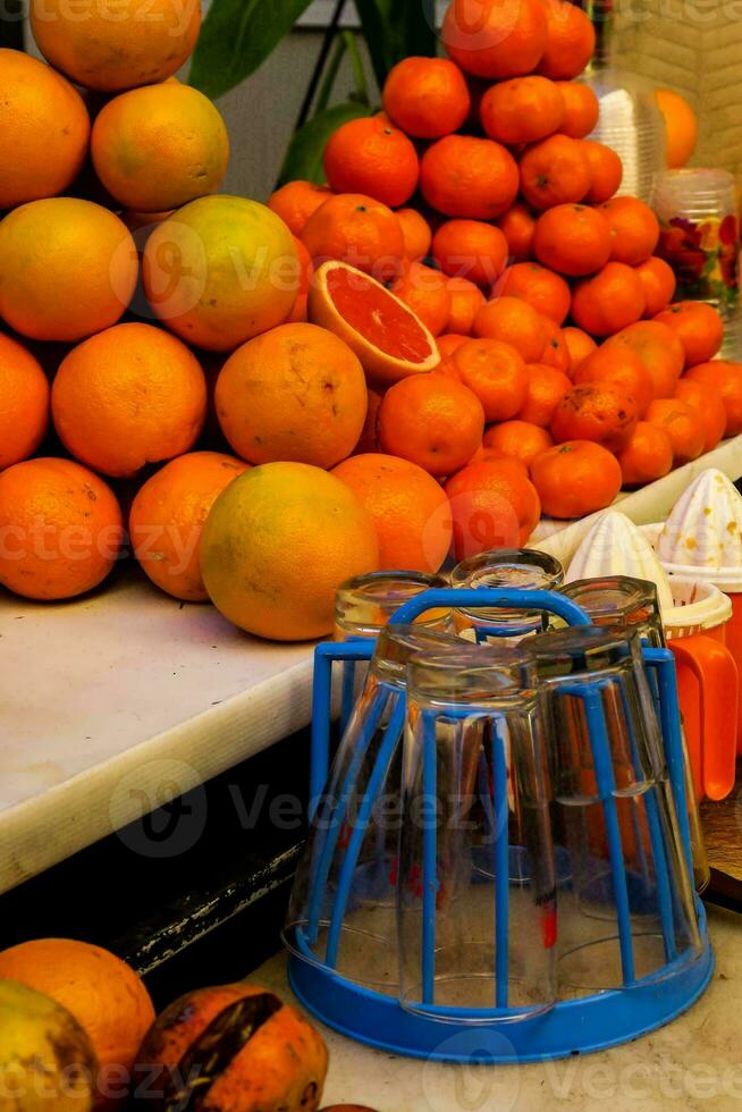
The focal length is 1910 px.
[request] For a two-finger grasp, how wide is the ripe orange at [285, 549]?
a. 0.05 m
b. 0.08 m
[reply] b
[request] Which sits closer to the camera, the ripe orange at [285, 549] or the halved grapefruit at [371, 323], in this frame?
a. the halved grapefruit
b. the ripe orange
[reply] b
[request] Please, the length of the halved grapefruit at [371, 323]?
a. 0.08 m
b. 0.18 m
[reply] a
